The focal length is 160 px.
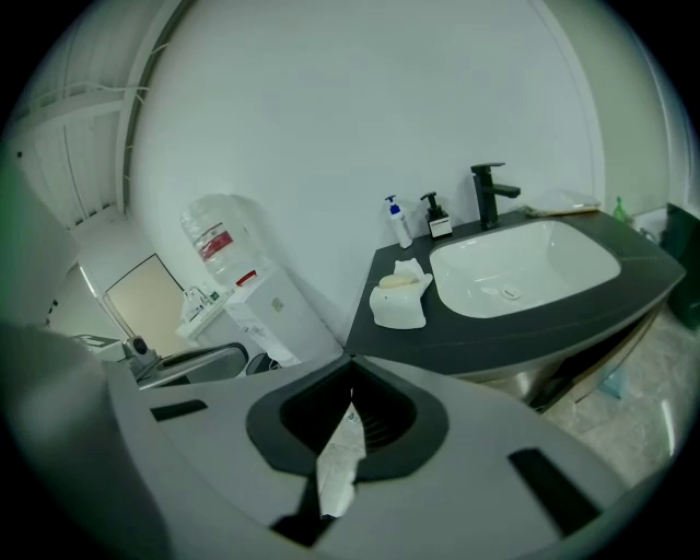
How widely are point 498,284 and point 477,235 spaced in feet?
0.523

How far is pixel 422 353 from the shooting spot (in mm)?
223

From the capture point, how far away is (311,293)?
0.903 meters

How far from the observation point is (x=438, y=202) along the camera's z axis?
19.03 inches

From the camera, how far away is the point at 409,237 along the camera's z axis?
522 millimetres

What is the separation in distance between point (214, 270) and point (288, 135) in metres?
0.650

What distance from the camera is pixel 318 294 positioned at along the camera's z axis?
2.931ft

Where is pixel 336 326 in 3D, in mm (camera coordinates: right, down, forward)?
(-93, 315, 1013)

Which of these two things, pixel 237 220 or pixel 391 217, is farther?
pixel 237 220

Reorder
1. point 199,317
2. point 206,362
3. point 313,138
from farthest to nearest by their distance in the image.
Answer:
point 199,317, point 313,138, point 206,362

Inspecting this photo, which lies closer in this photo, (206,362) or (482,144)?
(206,362)

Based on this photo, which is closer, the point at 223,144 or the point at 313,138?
the point at 313,138

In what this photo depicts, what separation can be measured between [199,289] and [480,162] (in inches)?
70.39

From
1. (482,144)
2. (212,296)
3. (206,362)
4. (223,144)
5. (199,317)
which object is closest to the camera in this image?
(206,362)

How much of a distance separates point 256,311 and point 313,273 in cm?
32.1

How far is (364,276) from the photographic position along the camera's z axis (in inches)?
29.04

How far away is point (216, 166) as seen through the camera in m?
0.597

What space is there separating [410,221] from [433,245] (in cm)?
13.4

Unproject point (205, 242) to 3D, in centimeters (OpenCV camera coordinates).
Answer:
(-63.2, -14.9, 56.9)

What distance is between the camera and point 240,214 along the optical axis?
2.385 ft

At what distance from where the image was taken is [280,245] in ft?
2.527

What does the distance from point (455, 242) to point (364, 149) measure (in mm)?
407

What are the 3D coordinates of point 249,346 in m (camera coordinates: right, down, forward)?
(-0.841, 0.579, 1.189)
